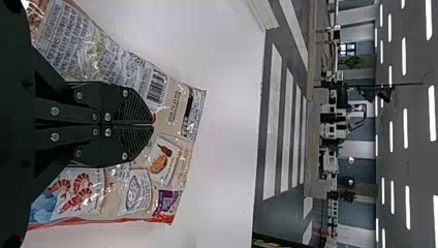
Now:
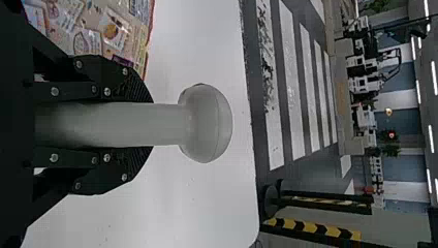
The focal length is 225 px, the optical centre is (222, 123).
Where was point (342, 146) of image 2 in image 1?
[307, 187]
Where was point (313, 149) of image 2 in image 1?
[282, 189]
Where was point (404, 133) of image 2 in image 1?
[361, 181]
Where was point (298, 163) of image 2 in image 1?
[266, 202]
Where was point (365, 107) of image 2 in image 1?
[331, 153]
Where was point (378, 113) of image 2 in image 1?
[342, 160]
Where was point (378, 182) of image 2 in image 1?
[333, 224]
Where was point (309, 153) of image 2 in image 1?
[278, 193]
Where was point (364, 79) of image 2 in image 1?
[333, 126]
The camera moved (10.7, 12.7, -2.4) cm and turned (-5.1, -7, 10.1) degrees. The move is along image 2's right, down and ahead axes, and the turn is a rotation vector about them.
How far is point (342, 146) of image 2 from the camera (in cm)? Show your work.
In image 1: (307, 187)
Lens distortion: small
Without the rotation = (307, 187) rotated by (5.1, 7, -10.1) degrees = (347, 150)
Disparity in x = 347 - 342 = 5 px, too small to triangulate
Depth ≈ 587.1 cm
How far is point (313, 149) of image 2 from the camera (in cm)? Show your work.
In image 1: (282, 189)
Lens distortion: small
Without the rotation = (282, 189) rotated by (5.1, 7, -10.1) degrees = (320, 156)
Disparity in x = 320 - 313 = 7 px, too small to triangulate
Depth ≈ 386.2 cm
